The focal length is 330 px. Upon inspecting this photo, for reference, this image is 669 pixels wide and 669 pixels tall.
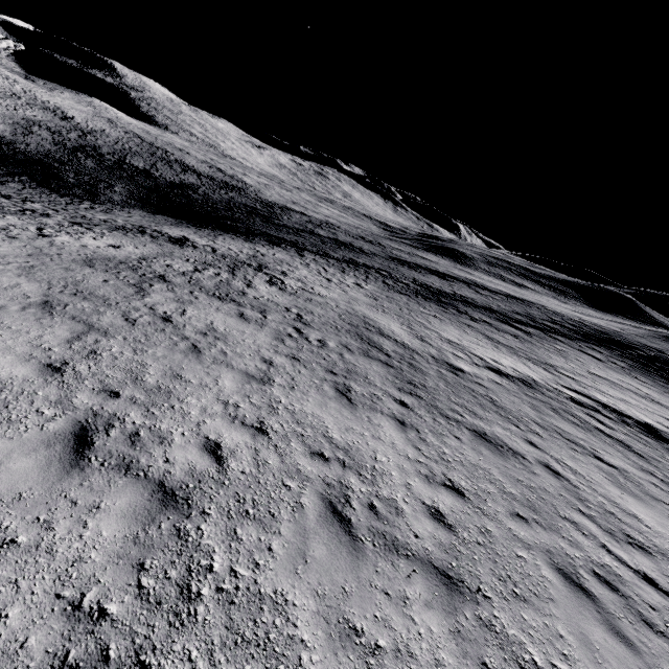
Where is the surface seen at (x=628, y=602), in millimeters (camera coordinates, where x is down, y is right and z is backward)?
(4387, 4814, -5473)

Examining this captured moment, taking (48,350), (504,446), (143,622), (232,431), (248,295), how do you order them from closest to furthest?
(143,622), (232,431), (48,350), (504,446), (248,295)

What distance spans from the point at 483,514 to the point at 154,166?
94795mm

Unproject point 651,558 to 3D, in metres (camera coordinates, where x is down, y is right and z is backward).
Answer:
(4.53, 6.41, -6.75)

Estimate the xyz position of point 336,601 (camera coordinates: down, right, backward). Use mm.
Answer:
(3228, 19, -4043)

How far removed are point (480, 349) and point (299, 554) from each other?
18600mm

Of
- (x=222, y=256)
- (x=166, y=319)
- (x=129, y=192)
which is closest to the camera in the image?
(x=166, y=319)

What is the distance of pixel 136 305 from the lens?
1087cm

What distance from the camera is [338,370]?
10.8 m

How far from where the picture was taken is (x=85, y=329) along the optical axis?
27.4ft

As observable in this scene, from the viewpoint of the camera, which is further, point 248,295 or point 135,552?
point 248,295

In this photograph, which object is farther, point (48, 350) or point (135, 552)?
point (48, 350)

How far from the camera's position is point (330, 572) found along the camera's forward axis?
4363 millimetres

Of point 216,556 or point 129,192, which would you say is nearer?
point 216,556

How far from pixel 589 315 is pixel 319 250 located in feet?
138

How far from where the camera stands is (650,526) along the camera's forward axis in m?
7.90

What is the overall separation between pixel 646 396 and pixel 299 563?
87.2 feet

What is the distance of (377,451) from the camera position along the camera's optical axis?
23.8ft

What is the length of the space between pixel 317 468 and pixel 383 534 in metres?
1.56

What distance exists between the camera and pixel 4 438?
4730 millimetres

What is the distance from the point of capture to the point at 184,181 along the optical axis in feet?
247

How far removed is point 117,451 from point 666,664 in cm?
843

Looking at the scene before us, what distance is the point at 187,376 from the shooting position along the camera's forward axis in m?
7.72
